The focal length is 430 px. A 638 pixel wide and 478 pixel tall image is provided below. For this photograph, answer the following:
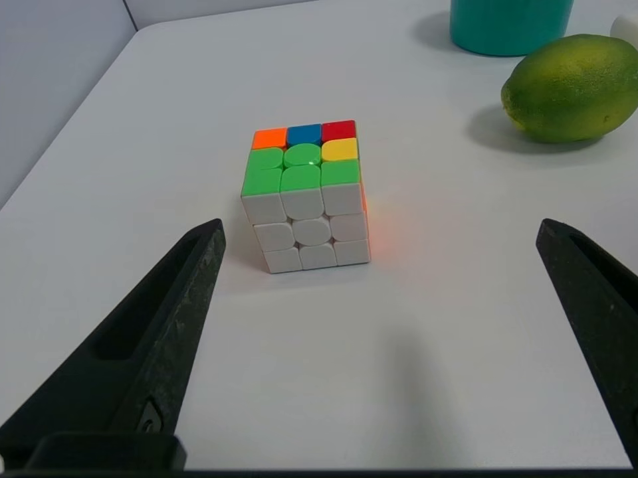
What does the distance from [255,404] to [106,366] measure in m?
0.12

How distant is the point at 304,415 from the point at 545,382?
9.9 cm

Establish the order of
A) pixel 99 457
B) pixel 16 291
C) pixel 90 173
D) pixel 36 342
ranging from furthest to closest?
pixel 90 173, pixel 16 291, pixel 36 342, pixel 99 457

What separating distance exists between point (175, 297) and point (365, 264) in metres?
0.15

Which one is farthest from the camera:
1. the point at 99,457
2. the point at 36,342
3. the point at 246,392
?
the point at 36,342

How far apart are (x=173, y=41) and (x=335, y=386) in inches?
19.39

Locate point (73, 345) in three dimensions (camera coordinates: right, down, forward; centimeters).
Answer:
(-12.3, 5.4, 22.2)

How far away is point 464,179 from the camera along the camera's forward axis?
262 mm

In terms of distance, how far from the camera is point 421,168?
0.28 meters

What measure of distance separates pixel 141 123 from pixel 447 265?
0.983ft

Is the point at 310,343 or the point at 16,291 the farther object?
the point at 16,291

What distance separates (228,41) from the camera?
49.8 cm

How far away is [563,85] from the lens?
23.1cm

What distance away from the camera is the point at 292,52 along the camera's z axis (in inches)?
17.53

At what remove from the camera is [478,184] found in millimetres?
257

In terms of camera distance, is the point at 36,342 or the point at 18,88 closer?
the point at 36,342

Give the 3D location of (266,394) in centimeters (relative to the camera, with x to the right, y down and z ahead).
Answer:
(-2.2, 6.7, 18.5)

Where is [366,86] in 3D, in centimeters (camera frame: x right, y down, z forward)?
(4.2, -13.2, 36.9)

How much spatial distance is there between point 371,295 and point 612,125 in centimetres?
18.0

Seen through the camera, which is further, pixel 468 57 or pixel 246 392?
pixel 468 57

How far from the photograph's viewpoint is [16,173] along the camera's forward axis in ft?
1.17

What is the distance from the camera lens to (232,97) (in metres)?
0.39

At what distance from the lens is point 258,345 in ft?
0.67
